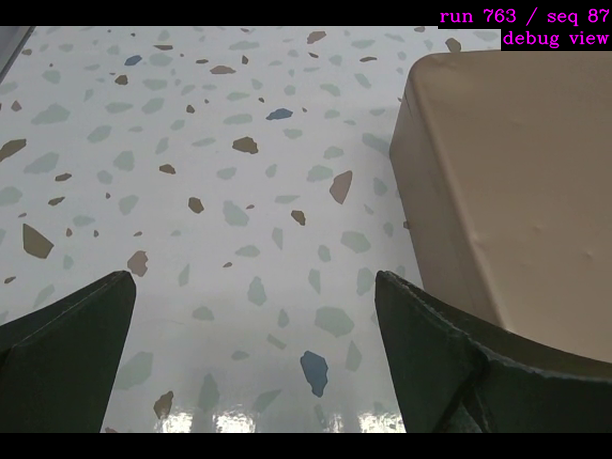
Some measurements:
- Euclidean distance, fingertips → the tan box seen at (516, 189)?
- 0.121m
